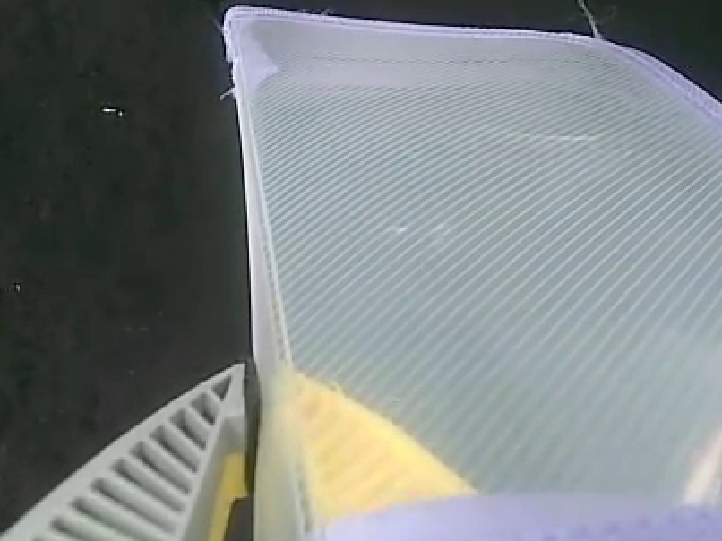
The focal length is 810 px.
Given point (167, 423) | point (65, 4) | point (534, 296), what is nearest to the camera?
point (167, 423)

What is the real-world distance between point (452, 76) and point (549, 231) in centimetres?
4.5

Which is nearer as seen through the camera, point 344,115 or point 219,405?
point 219,405

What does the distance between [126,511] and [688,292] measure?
0.148 meters

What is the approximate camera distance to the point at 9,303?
0.817 feet

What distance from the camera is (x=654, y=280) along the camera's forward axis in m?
0.189

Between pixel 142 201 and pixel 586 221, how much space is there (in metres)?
0.133

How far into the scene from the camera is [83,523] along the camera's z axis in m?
0.079

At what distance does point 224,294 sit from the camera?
0.255 metres

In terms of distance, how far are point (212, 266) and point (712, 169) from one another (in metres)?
0.144

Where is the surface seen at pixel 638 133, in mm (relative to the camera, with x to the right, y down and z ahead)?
(68, -34, 202)

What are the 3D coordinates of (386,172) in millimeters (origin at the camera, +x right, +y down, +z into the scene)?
(6, -23, 190)

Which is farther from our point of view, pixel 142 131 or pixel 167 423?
pixel 142 131

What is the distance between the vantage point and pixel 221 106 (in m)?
0.242

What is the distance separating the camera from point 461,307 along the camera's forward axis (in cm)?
17.9

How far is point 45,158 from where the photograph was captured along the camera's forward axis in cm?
24.4

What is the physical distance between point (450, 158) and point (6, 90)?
0.450 feet

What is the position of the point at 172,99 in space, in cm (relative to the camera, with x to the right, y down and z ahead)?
(-5.7, -5.2, 24.5)

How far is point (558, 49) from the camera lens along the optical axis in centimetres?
21.7

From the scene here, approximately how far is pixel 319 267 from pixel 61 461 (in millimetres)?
130

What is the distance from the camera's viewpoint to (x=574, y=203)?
0.194 m

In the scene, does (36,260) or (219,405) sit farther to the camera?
(36,260)

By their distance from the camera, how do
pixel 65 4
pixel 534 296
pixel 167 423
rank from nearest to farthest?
pixel 167 423 < pixel 534 296 < pixel 65 4
